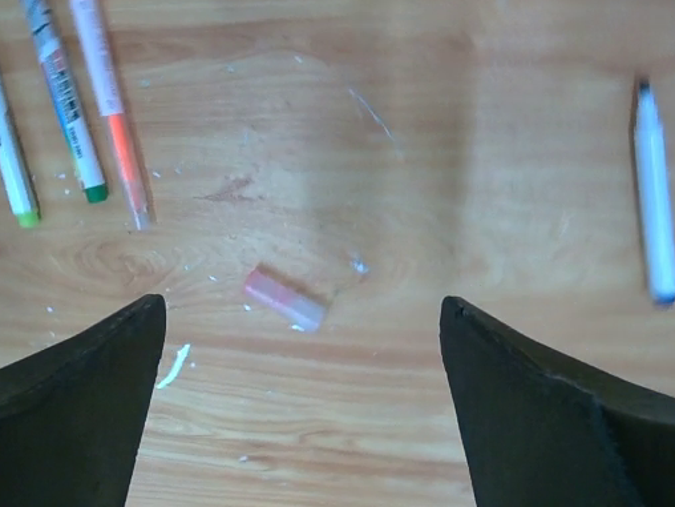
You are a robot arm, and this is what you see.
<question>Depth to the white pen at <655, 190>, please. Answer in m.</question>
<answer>0.197 meters, roughly.</answer>
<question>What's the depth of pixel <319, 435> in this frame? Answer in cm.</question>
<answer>Roughly 26.3 centimeters from the viewpoint.</answer>
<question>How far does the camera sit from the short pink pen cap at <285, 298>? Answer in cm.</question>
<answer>24.1 centimeters, roughly.</answer>
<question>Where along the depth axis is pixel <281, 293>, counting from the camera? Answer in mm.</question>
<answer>It's about 241 millimeters away.</answer>
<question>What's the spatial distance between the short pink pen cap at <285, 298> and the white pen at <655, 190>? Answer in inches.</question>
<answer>Somewhere around 6.1 inches.</answer>
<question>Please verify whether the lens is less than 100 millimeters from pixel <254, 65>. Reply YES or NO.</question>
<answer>NO</answer>
